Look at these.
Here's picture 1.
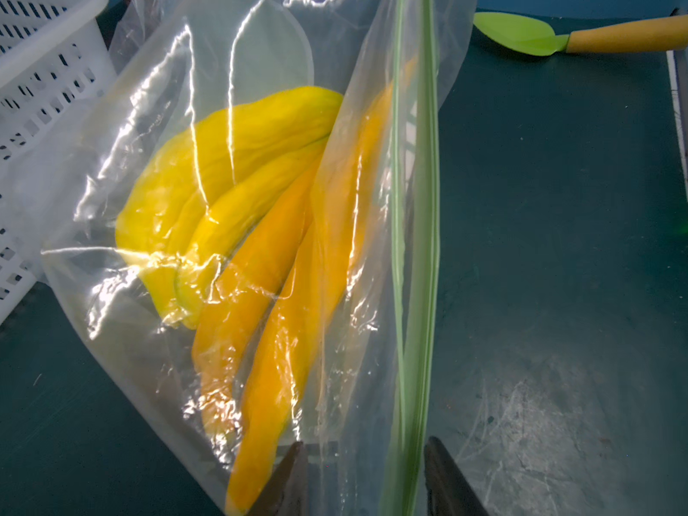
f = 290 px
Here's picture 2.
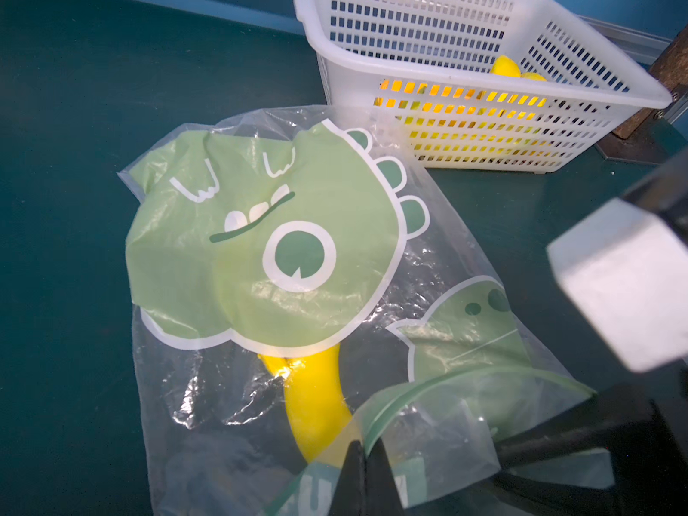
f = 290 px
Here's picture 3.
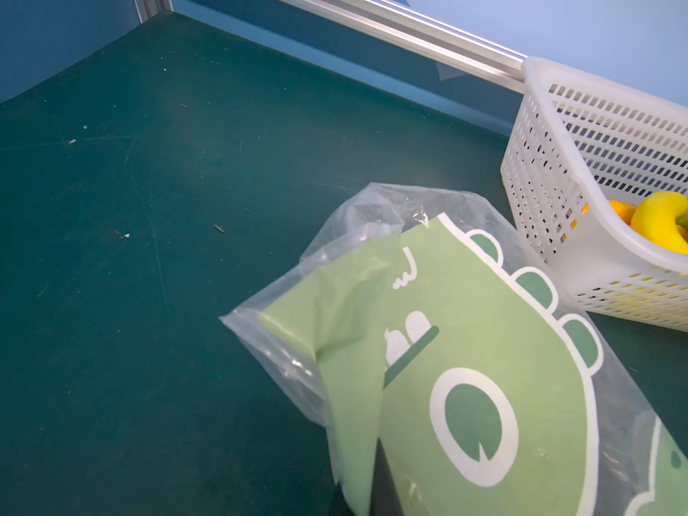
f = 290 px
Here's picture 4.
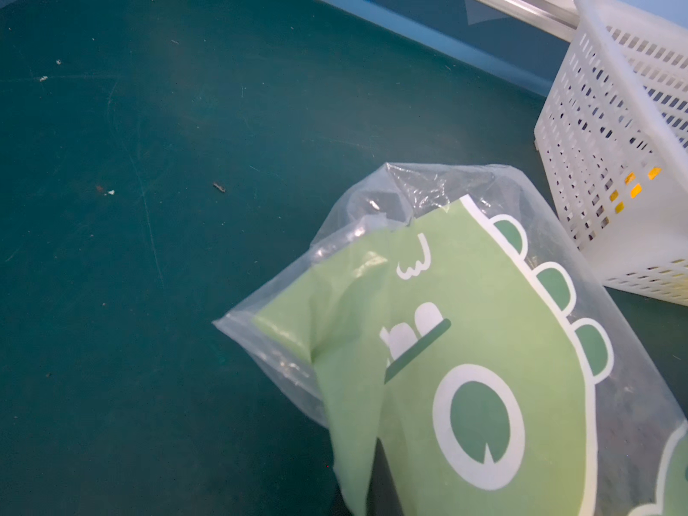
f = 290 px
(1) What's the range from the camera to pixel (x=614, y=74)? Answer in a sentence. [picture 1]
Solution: It's about 28.4 cm away.
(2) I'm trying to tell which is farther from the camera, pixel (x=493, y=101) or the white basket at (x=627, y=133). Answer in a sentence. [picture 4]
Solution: My answer is pixel (x=493, y=101).
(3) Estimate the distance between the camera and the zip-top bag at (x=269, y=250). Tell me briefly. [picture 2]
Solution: About 17.6 cm from the camera.
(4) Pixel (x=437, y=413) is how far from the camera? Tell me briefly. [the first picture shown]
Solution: About 15.8 cm.
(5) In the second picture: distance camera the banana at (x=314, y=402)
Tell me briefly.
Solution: About 16.2 cm from the camera.
